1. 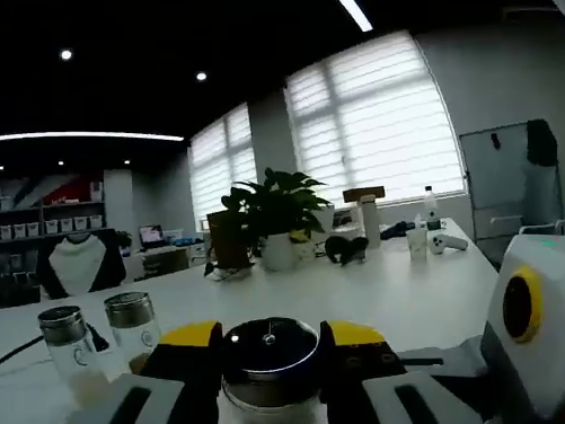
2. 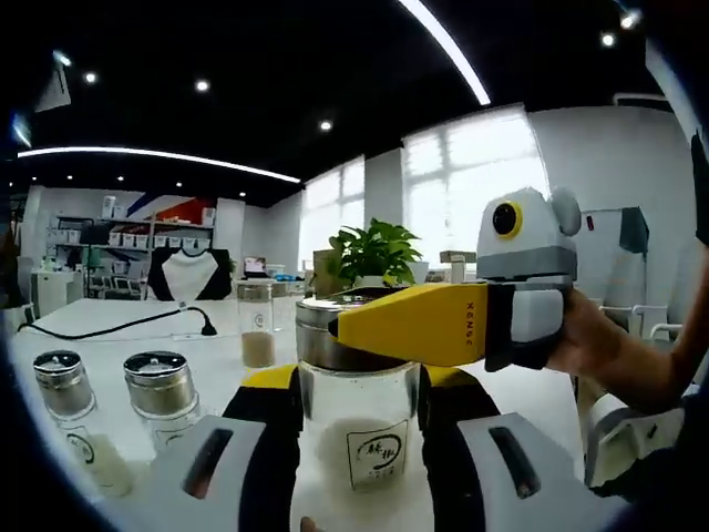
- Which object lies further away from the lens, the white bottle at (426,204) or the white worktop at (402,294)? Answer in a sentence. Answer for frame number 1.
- It's the white bottle.
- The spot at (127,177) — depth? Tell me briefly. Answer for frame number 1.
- Looks like 440 centimeters.
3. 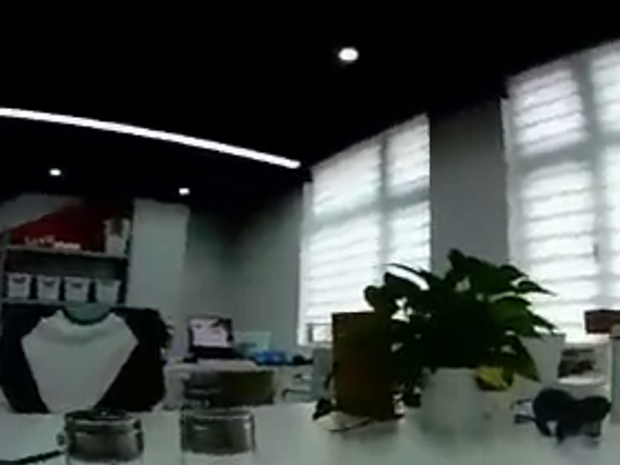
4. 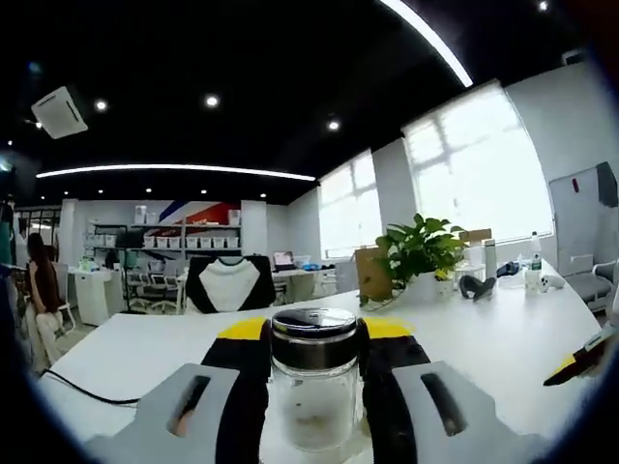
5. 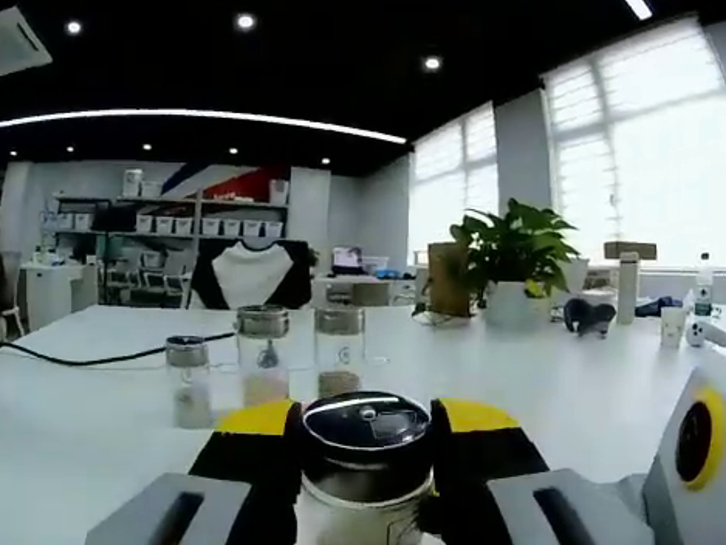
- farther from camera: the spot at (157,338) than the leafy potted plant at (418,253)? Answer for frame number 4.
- Nope
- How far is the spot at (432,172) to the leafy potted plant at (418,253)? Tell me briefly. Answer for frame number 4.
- Roughly 197 centimeters in a straight line.
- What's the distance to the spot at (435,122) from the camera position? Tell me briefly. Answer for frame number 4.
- 205 centimeters.
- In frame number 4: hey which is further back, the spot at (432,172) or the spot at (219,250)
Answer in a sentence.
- The farther one is the spot at (219,250).
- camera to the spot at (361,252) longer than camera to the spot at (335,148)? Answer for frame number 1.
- Nope
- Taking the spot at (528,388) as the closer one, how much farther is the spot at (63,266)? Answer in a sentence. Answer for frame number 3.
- It's 355 centimeters farther away.
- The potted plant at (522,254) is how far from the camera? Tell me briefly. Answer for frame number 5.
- Roughly 81 centimeters from the viewpoint.
